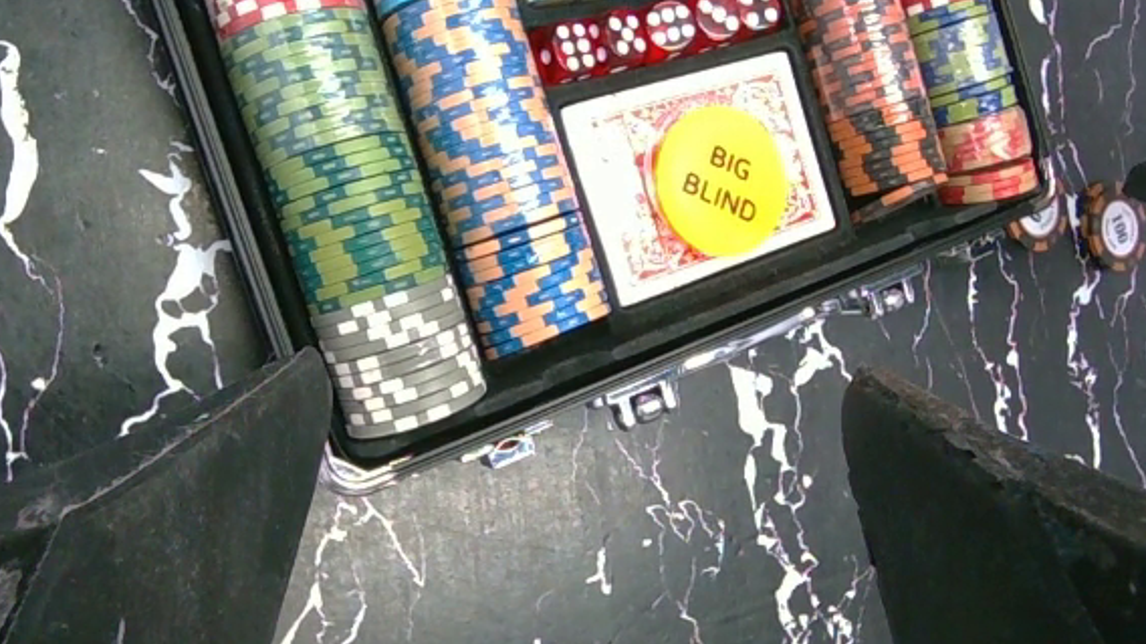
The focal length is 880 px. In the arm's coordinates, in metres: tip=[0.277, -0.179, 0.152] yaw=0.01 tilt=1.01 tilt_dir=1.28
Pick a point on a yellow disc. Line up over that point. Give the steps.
Yellow disc: at (723, 188)
Going straight down, the gripper lands at: (437, 363)
Gap right in the picture ~ 0.095 m
Gap up in the picture ~ 0.054 m
Picture right, in the arm's axes = (cos(yaw), sin(yaw)) = (cos(0.01), sin(0.01)) = (1.000, 0.010)
Picture up, in the arm's axes = (-sin(yaw), cos(yaw)) = (-0.010, 1.000)
Move = gap right * picture right + gap up * picture up = 0.095 * (1.000, 0.010) + 0.054 * (-0.010, 1.000) = (0.094, 0.055) m
Target = tip + move = (0.277, -0.179) + (0.094, 0.055) = (0.371, -0.124) m
Distance to move = sqrt(0.094**2 + 0.055**2) = 0.109 m
Already lined up (within 0.02 m)? 0.109 >= 0.02, so no
